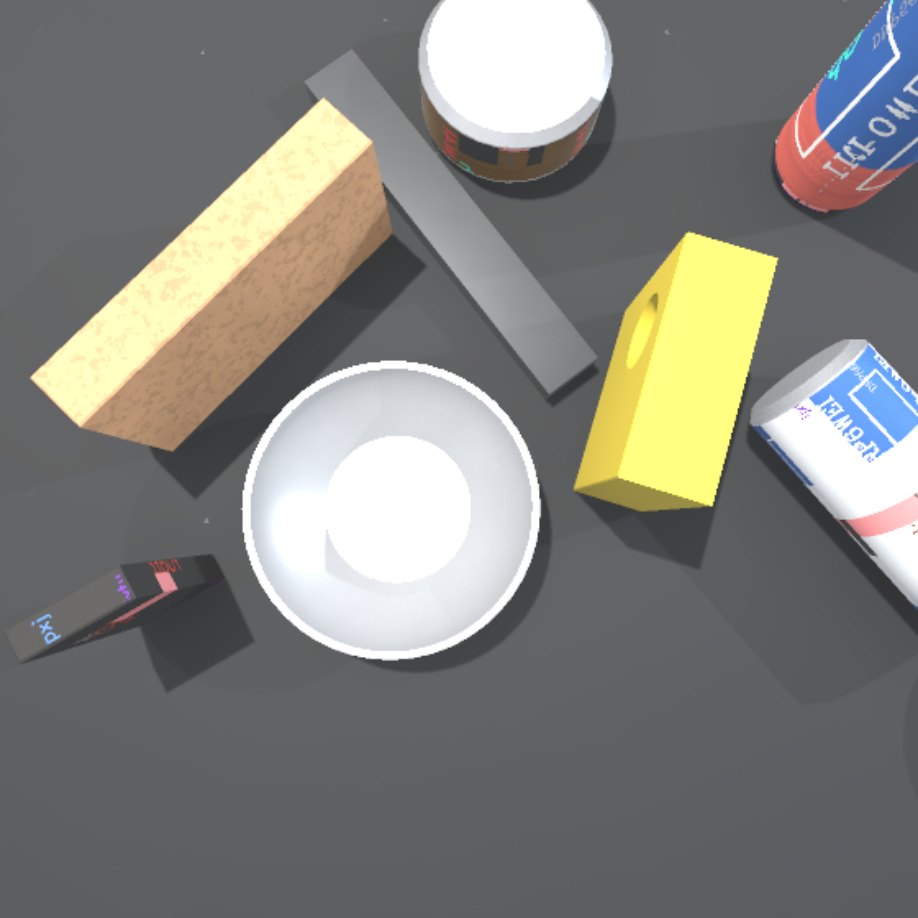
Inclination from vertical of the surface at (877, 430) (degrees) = 75
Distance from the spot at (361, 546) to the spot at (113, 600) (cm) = 9.9
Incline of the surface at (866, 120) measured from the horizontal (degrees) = 90
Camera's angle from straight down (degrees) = 6
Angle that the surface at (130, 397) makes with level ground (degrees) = 90
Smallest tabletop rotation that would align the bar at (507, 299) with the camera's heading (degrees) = 39
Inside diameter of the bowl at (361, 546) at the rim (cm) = 11.2
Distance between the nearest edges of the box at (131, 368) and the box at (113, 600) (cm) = 5.0
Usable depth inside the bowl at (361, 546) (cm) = 2.7
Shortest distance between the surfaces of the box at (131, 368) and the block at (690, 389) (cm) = 11.6
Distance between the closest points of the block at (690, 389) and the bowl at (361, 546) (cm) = 2.1
